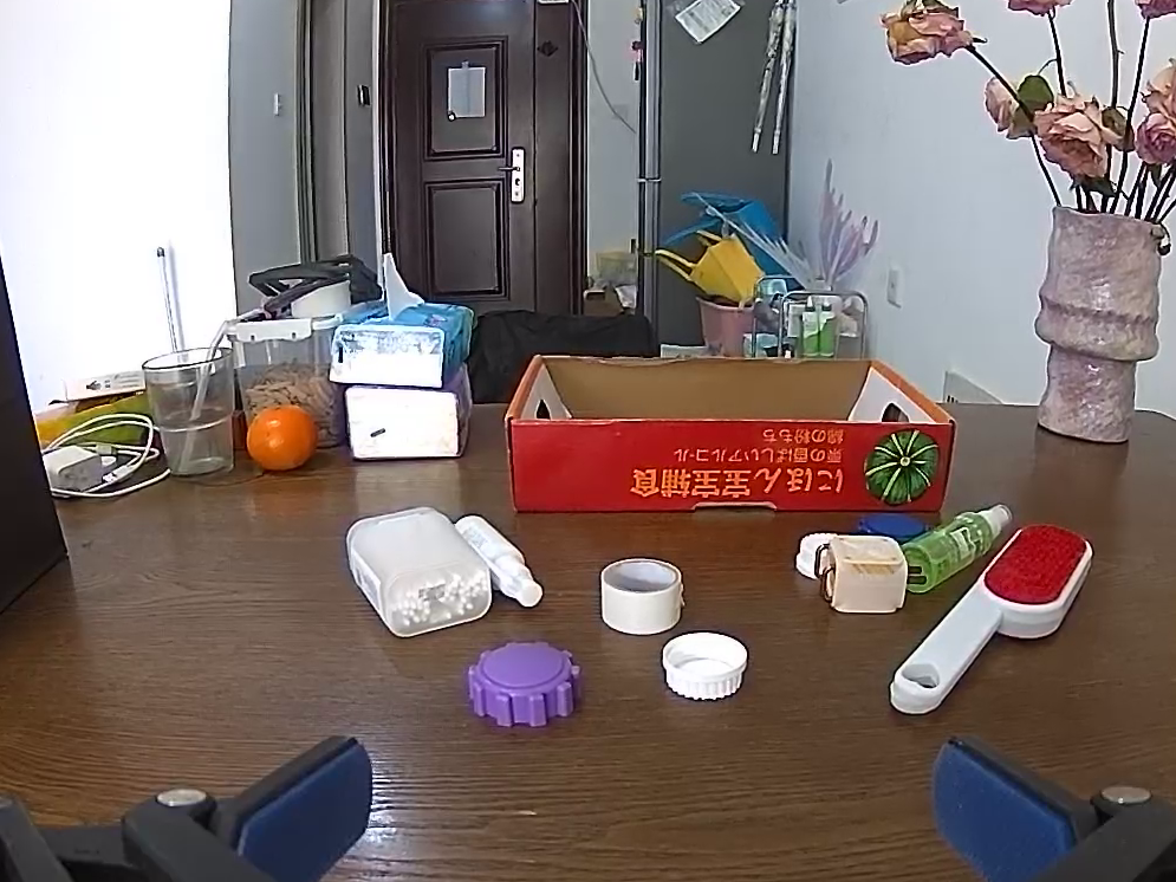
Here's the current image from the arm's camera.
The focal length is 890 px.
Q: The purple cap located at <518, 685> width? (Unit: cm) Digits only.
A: 5.1
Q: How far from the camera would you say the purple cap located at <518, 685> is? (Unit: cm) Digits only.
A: 39.6
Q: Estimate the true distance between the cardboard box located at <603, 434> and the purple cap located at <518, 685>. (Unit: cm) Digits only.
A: 25.1
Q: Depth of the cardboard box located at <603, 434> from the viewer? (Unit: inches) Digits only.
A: 23.8
